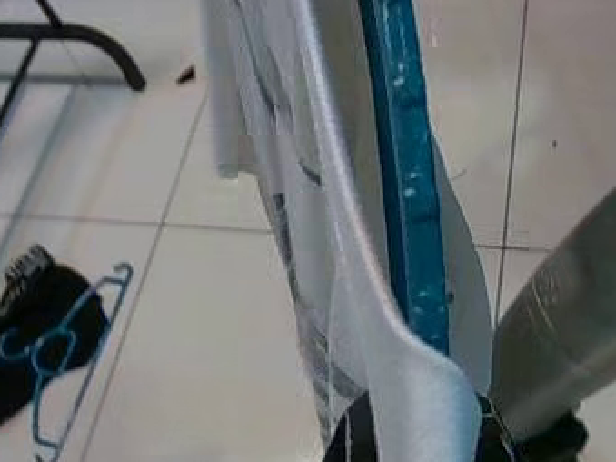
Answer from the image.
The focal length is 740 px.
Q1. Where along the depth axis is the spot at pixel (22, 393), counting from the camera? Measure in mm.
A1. 1060 millimetres

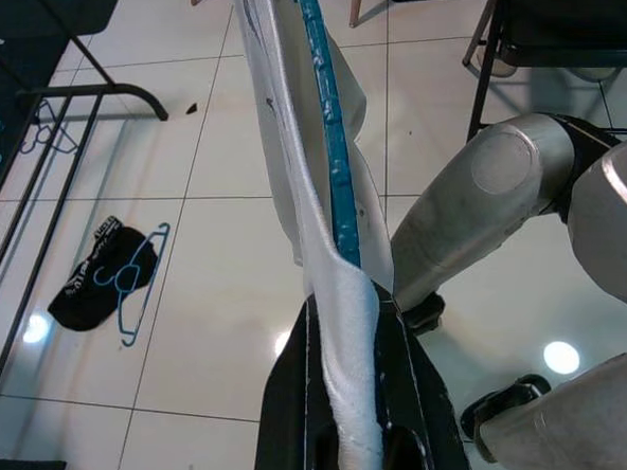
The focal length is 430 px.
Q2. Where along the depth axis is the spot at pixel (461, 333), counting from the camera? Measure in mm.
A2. 894 millimetres

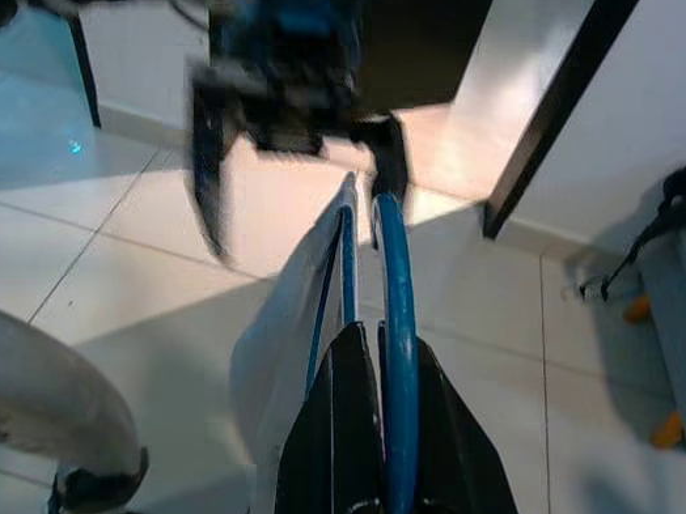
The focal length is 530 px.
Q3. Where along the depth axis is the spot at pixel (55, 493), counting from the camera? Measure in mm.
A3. 616 millimetres

